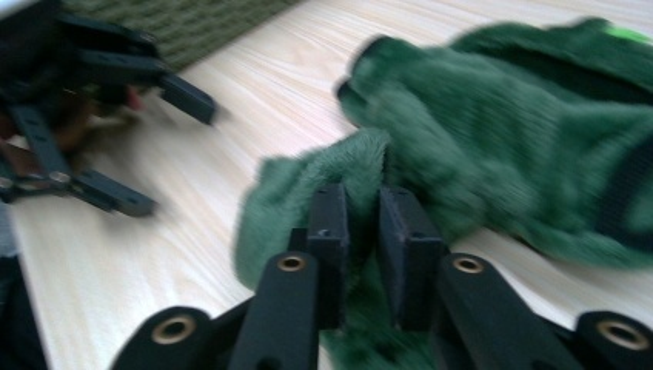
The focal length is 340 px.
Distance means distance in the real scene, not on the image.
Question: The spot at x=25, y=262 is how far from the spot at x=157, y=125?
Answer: approximately 5.0 in

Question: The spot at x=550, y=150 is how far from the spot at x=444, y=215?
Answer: approximately 2.0 in

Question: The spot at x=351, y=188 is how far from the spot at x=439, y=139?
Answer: approximately 2.6 in

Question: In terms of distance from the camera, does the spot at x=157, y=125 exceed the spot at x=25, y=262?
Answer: yes

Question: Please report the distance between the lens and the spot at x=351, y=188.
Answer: approximately 3.9 in

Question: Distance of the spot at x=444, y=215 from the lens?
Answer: approximately 5.3 in

